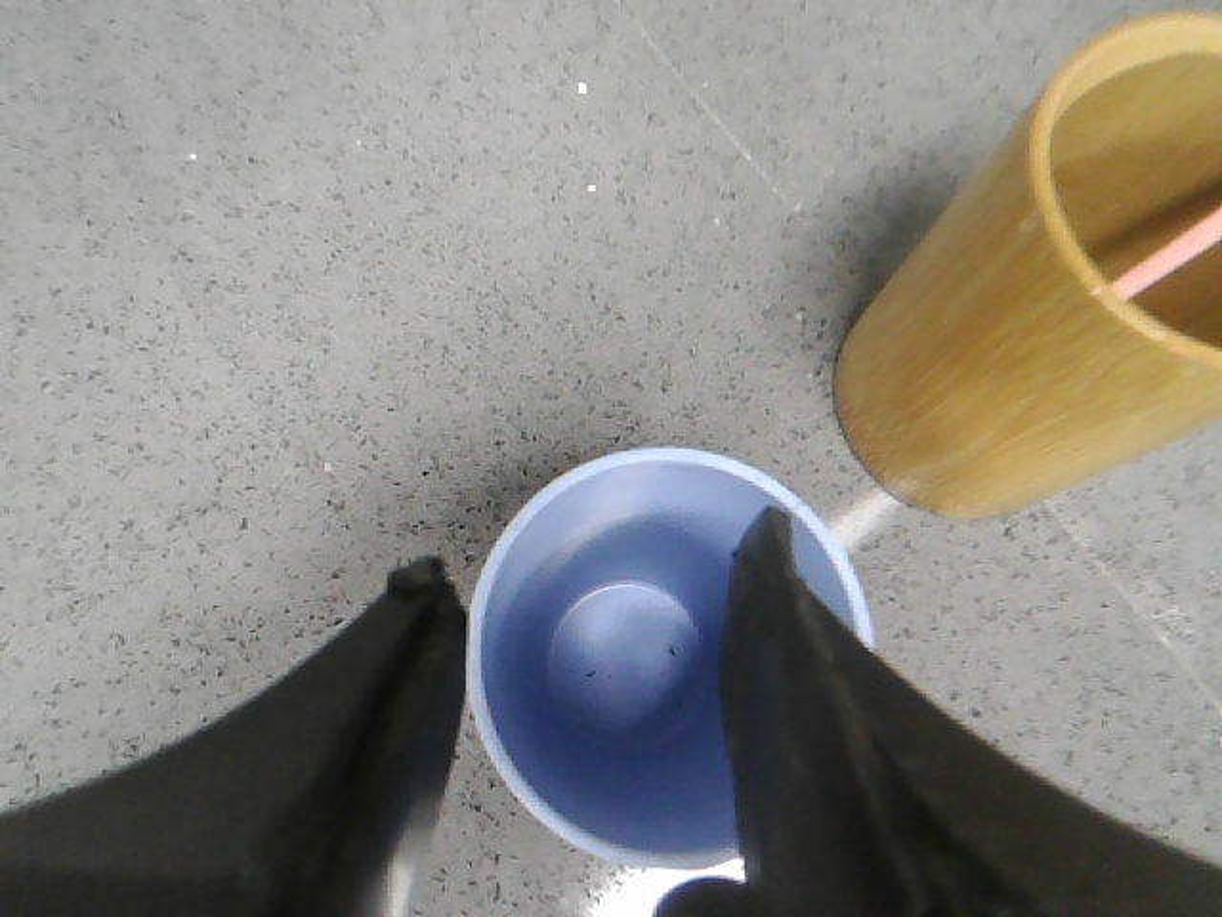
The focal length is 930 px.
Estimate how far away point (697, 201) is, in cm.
32.6
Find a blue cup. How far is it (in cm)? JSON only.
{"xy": [604, 581], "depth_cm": 27.3}
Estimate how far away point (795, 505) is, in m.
0.18
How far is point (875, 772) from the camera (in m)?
0.08
